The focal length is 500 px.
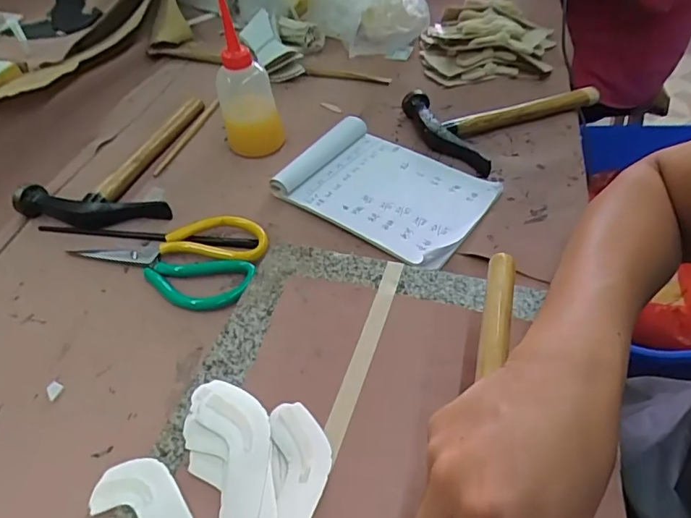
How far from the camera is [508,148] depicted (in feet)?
1.895

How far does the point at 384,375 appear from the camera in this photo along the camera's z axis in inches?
14.25

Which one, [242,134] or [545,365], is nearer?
[545,365]

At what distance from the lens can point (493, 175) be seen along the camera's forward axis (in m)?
0.542

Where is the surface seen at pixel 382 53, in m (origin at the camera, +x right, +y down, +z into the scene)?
(0.055, -0.297, 0.729)

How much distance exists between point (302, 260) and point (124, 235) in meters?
0.196

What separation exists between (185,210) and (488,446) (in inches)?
17.09

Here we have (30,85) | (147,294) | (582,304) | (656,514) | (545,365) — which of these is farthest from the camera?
(30,85)

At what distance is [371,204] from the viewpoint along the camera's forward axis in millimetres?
515

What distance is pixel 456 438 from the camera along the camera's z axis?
221 mm

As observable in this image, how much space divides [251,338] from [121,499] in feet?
0.434

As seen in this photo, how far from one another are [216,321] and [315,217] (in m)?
0.149

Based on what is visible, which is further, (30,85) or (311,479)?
(30,85)

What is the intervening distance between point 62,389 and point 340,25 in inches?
23.88

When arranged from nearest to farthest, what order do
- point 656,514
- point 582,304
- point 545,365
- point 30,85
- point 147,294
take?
point 545,365 → point 582,304 → point 656,514 → point 147,294 → point 30,85

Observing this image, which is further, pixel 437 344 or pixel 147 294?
pixel 147 294

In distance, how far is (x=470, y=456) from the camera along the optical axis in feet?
0.680

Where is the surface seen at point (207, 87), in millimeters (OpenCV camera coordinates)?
(-197, -246, 743)

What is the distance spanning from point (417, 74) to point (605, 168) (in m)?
0.524

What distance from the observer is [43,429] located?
0.393 metres

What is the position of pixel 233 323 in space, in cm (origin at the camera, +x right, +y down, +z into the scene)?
(-8.9, 5.1, 41.1)

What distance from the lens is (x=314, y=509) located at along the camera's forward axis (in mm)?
303

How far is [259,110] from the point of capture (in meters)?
0.587
